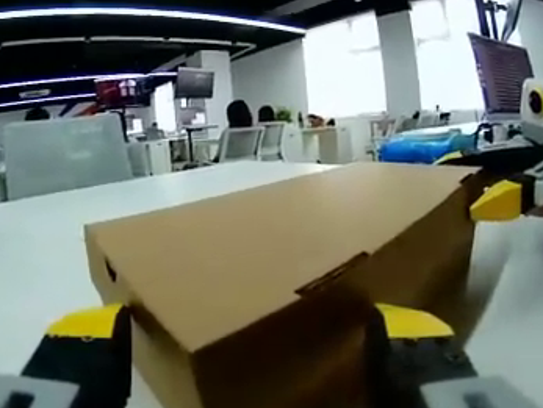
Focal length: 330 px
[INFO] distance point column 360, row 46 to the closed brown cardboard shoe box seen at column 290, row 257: 5.62 m
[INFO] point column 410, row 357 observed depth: 0.08 m
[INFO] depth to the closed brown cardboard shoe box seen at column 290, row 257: 0.14 m
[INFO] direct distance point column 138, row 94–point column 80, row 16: 1.84 m
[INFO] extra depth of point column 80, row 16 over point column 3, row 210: 2.80 m
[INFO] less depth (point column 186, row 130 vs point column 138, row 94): point column 138, row 94
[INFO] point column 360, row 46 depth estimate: 4.89 m
